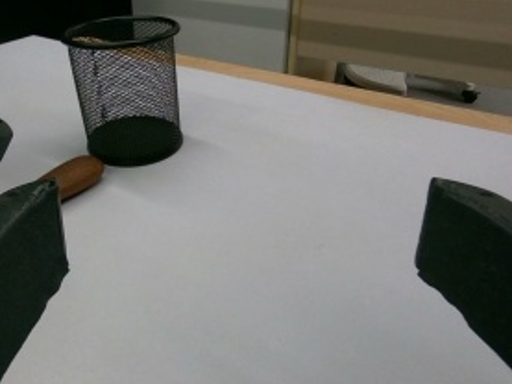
(1) A puck slides from the cup at (126, 87) horizontally toward the right border of the image. Will it go over the image's central vertical line?
Solution: yes
(2) To centre the cup at (126, 87) in view, should the wrist camera pan left or right?
Solution: left
